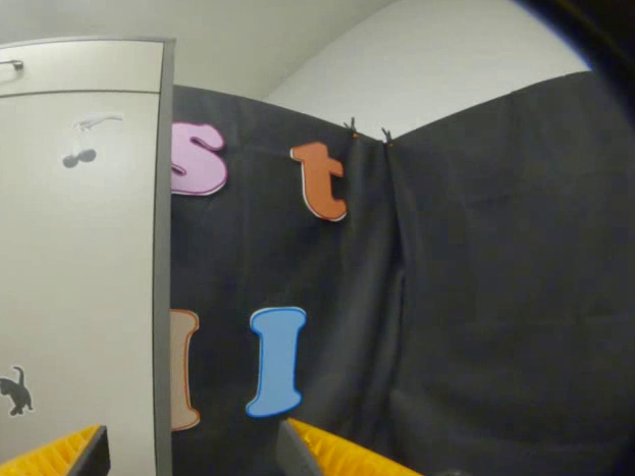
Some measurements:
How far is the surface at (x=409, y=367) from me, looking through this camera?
0.952m
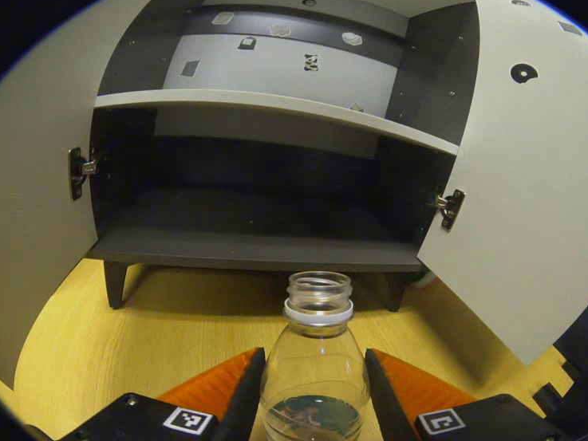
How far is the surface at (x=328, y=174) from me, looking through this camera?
0.511m
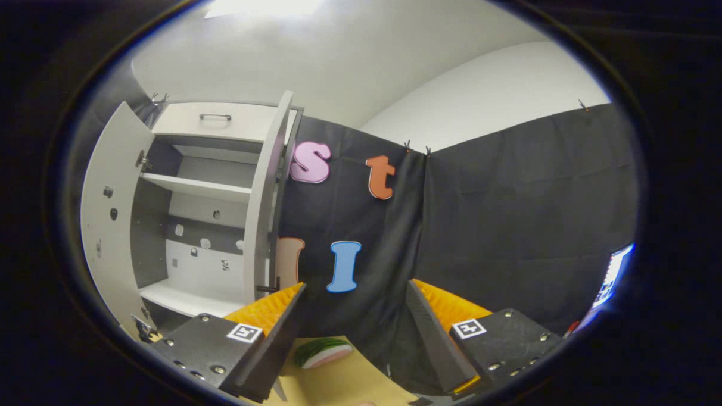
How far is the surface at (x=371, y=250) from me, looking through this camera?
0.985m
